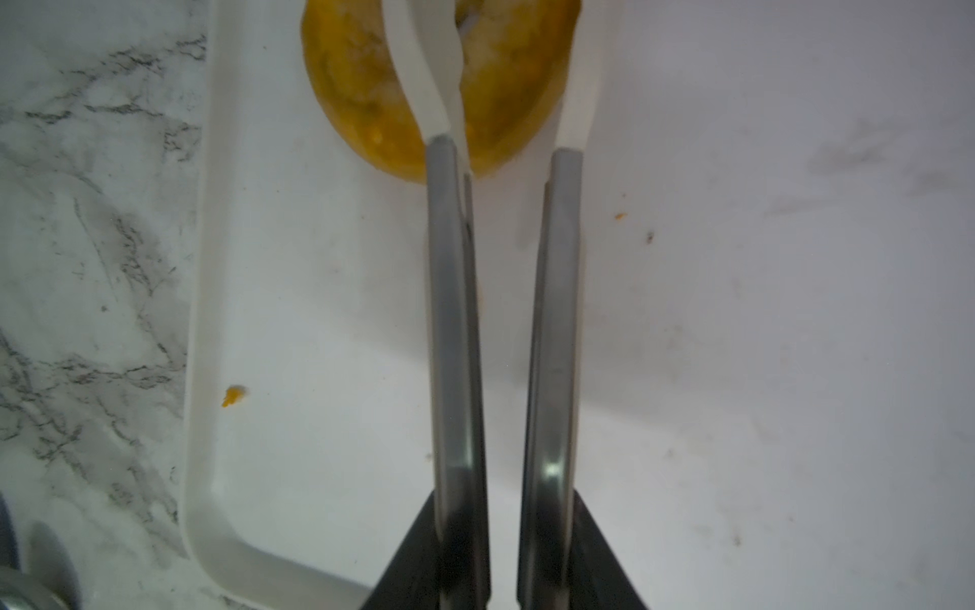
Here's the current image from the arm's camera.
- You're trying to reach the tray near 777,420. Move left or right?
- right
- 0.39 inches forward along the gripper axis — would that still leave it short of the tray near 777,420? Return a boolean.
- true
